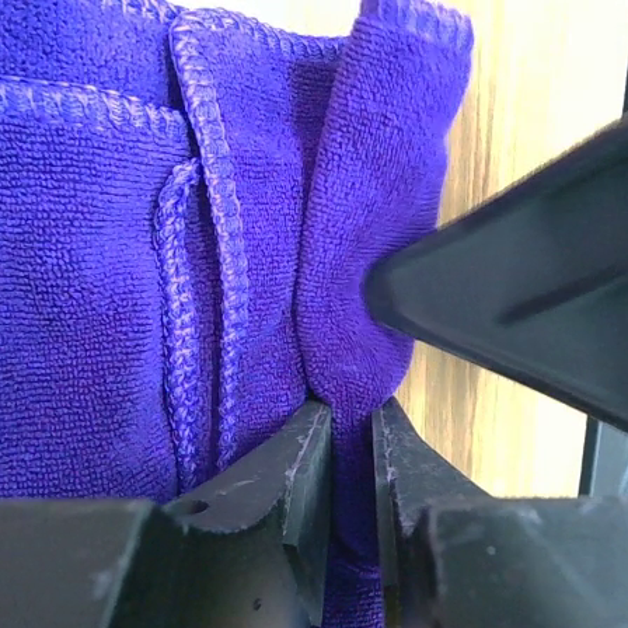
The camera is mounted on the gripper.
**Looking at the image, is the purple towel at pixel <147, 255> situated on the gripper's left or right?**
left

